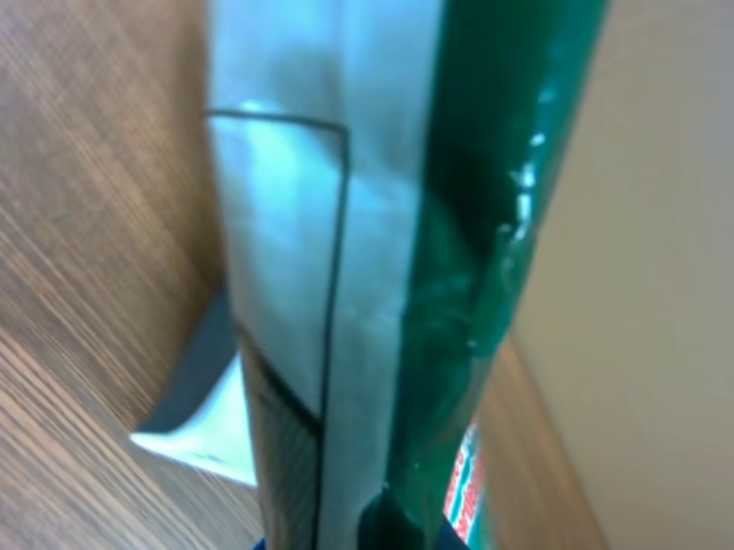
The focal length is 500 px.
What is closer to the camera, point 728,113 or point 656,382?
point 728,113

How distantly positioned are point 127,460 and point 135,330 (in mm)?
49

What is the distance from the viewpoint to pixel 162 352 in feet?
0.646

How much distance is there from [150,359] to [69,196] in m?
0.068

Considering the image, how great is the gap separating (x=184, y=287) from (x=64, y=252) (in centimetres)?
4.6

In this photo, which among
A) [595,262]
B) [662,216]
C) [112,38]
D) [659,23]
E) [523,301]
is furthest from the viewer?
[523,301]

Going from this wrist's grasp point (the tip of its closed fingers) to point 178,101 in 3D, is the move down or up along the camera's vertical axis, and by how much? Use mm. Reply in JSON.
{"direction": "up", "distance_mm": 106}

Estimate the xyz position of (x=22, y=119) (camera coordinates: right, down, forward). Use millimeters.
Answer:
(-117, -53, 166)

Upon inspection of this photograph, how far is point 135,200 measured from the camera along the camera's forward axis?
0.626 feet

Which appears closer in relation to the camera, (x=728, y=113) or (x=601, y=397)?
(x=728, y=113)

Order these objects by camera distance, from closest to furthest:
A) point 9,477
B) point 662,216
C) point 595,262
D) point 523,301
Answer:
point 9,477
point 662,216
point 595,262
point 523,301

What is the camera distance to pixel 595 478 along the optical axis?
1.434 feet

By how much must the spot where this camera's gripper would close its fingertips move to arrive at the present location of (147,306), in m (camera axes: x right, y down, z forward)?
(-0.085, -0.022, 0.098)

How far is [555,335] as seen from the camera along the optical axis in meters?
0.358

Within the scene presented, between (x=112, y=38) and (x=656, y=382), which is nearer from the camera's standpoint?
(x=112, y=38)

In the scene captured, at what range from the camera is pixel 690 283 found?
0.897ft

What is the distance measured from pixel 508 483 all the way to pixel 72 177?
0.345m

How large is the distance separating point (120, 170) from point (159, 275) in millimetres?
43

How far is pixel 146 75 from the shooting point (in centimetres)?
19.5

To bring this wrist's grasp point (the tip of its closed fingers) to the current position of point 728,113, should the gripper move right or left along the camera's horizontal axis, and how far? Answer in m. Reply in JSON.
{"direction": "right", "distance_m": 0.158}

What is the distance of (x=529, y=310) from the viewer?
0.360 metres

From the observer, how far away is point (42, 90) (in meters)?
0.170

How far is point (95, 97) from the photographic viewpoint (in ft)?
0.597

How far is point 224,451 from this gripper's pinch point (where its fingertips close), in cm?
7.9

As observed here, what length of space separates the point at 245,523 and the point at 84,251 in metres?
0.152

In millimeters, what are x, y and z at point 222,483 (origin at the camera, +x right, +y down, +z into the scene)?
(-62, 90, 212)

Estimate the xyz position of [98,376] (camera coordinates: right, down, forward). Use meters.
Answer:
(-0.098, 0.037, 0.180)
